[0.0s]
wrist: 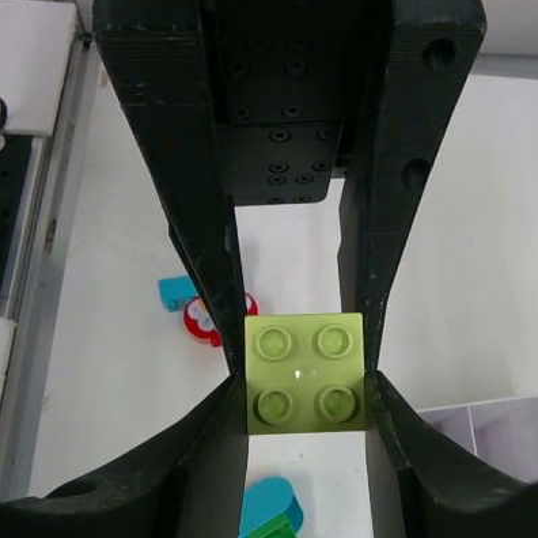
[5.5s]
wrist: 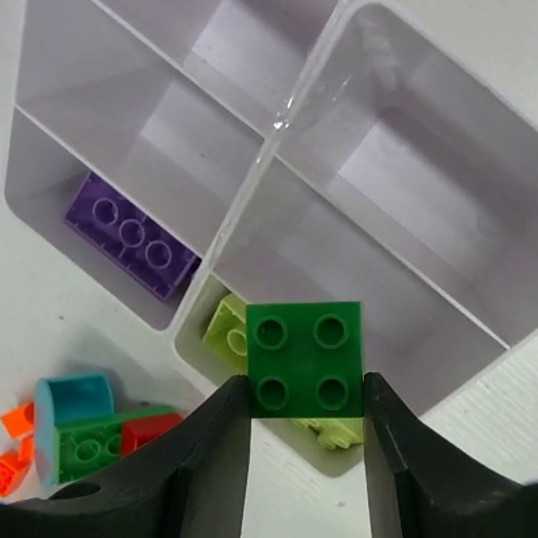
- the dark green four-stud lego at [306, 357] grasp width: 1.2 inches
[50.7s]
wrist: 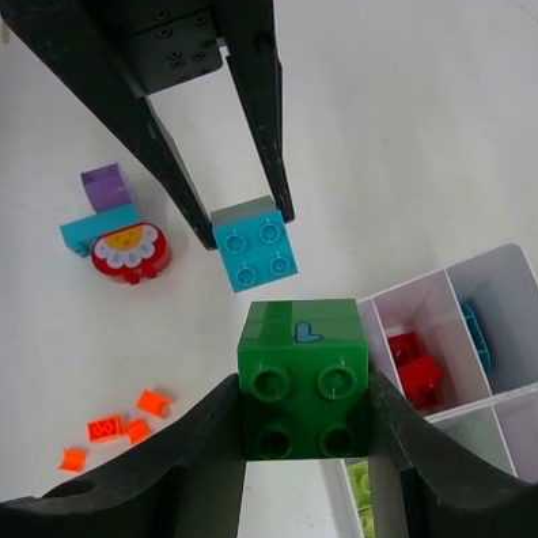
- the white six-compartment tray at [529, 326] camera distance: 14.3 inches
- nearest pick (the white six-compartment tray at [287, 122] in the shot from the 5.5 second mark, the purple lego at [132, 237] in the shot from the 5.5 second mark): the white six-compartment tray
